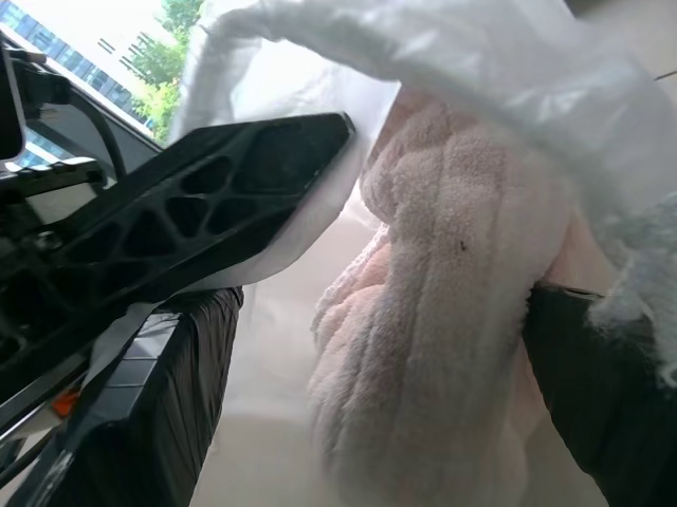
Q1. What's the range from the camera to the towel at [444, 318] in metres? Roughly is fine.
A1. 0.08

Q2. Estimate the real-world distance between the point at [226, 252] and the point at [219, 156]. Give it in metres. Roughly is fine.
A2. 0.02

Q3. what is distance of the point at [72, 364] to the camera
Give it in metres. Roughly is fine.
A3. 0.08

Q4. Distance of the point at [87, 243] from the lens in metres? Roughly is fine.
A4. 0.08

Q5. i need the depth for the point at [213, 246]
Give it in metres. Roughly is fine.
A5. 0.08

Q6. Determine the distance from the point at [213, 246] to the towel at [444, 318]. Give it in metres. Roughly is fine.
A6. 0.05

